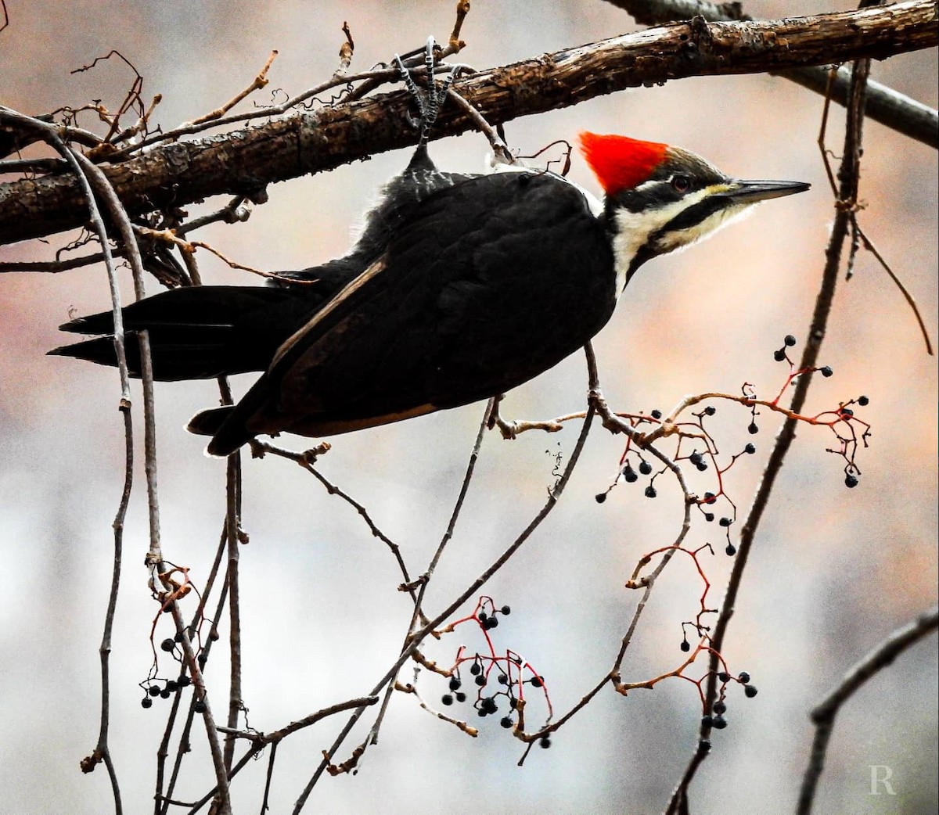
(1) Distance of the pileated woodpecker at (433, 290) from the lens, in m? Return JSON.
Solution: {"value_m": 0.835}
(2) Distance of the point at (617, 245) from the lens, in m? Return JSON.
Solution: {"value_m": 0.868}
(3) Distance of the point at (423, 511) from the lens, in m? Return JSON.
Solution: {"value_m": 1.096}
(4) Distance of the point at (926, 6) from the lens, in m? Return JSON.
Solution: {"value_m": 0.871}
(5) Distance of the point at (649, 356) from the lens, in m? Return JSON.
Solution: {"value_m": 1.155}
